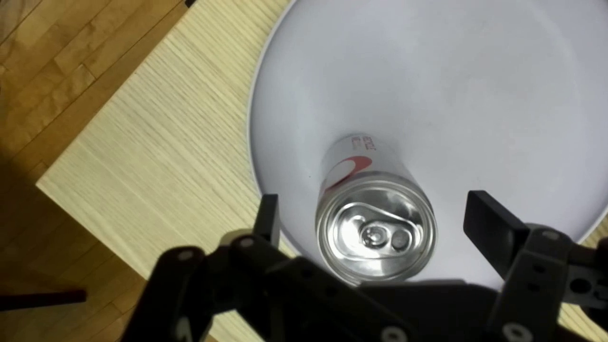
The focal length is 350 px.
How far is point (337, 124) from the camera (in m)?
0.250
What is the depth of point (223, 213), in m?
0.273
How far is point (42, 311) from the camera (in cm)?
116.5
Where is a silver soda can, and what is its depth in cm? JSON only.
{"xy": [374, 220], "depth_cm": 15.6}
